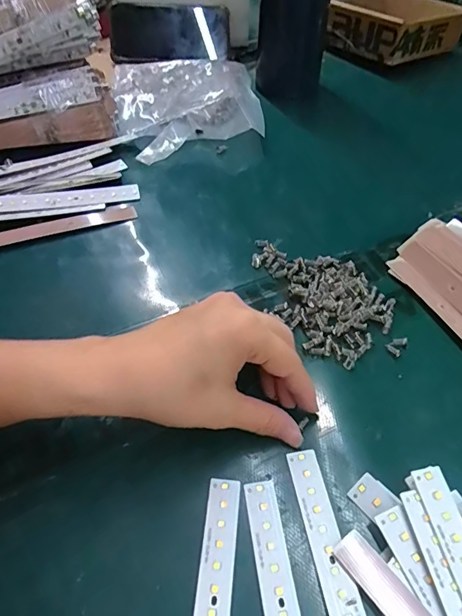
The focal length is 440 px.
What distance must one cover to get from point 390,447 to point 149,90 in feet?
1.584

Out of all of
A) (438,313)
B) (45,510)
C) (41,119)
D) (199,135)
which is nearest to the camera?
(45,510)

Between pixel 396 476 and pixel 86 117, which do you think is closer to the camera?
pixel 396 476

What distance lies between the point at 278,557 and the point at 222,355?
10.9 centimetres

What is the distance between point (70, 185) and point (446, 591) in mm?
431

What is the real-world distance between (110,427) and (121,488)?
3.9 cm

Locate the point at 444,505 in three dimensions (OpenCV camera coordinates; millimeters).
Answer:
(110, 102, 225)

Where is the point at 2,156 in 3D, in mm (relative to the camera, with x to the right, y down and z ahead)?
(-237, -157, 453)

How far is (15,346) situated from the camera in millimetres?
234

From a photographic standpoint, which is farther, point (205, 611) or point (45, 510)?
point (45, 510)

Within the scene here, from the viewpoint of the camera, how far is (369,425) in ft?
0.894

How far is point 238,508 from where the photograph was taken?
24.1 cm

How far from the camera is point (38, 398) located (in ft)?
0.721

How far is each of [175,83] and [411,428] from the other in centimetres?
48.8

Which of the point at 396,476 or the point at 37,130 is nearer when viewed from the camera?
the point at 396,476

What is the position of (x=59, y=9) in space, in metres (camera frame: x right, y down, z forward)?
(-0.173, -0.301, 0.440)

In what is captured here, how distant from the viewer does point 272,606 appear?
0.211 metres

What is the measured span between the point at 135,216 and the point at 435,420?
298 mm

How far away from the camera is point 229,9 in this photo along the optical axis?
23.55 inches

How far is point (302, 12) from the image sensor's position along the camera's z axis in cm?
49.8

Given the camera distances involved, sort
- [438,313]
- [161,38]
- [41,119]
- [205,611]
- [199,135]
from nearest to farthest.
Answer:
[205,611], [438,313], [41,119], [199,135], [161,38]

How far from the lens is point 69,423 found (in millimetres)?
275

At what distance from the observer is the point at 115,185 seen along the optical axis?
0.424 m
